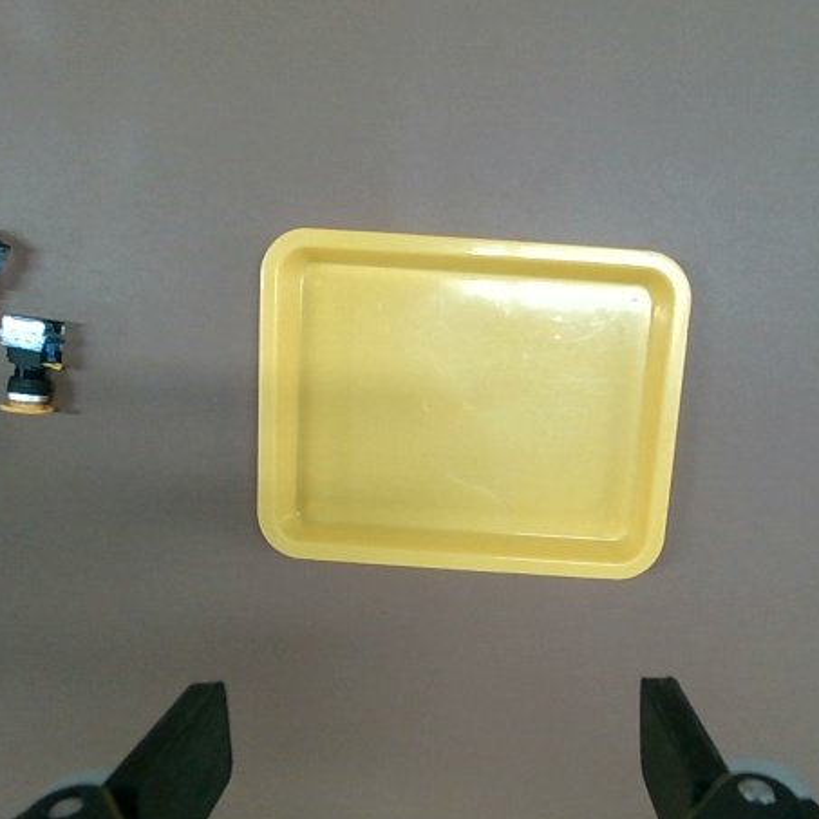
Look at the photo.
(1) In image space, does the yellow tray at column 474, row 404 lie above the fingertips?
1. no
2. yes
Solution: 2.
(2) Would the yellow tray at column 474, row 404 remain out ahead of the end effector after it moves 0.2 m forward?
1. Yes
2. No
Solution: 1.
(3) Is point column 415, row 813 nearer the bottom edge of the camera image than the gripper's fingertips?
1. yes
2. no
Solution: 1.
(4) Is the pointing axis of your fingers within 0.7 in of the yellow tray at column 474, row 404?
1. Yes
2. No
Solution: 2.
